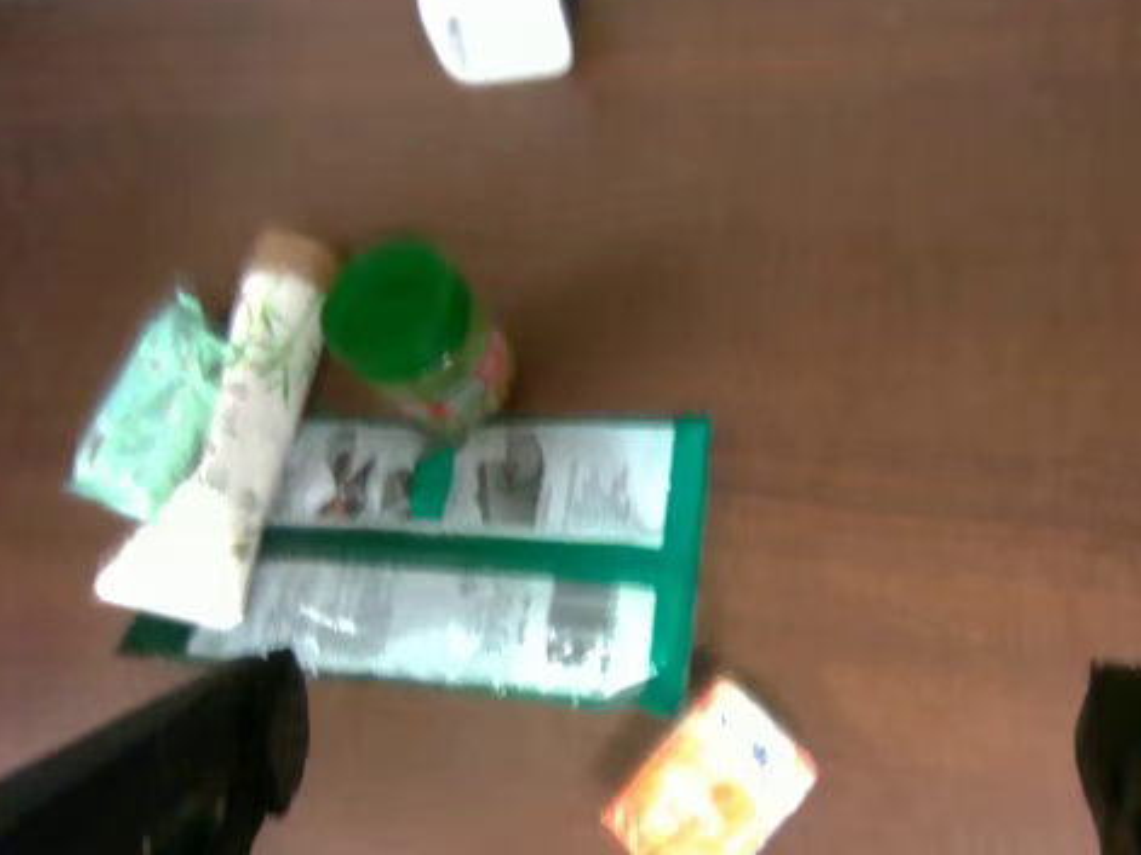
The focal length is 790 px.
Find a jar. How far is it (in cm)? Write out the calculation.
Pixel: (413, 333)
Opposite edges: (344, 266), (503, 401)
Apparent span = √((503 - 344)² + (401 - 266)²) = 209 px
Actual span ≈ 9.7 cm
Depth = focal length · actual span / apparent span = 790 · 9.7 / 209 = 36.7 cm
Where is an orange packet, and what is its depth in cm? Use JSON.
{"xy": [718, 785], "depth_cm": 30.4}
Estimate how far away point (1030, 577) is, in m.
0.334
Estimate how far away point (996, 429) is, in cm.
36.1
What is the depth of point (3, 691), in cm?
41.0
